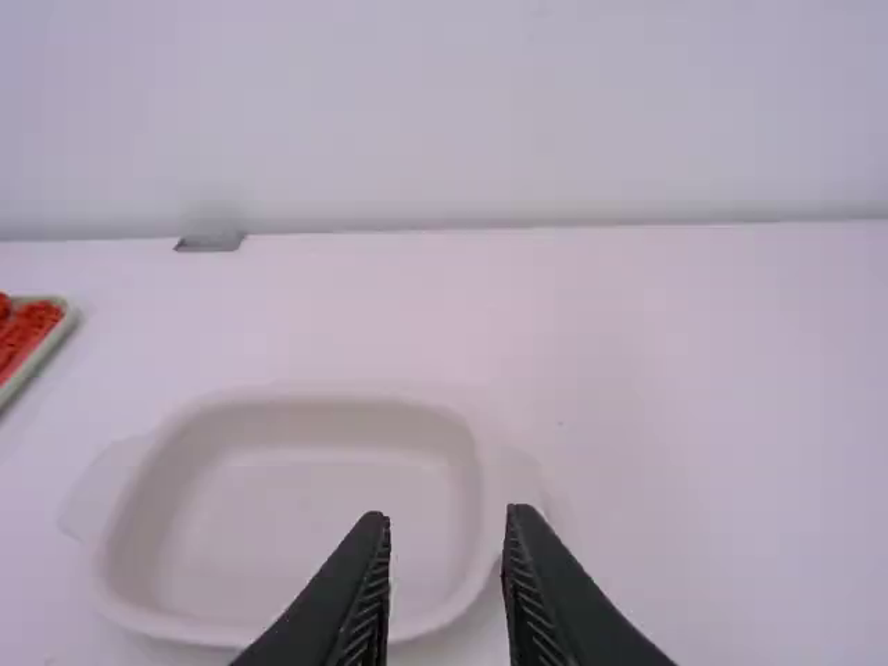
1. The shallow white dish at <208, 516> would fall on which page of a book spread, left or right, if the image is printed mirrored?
right
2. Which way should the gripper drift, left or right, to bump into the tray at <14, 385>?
left
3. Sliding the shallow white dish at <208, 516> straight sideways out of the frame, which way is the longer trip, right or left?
right
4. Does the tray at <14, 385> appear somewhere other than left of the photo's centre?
no
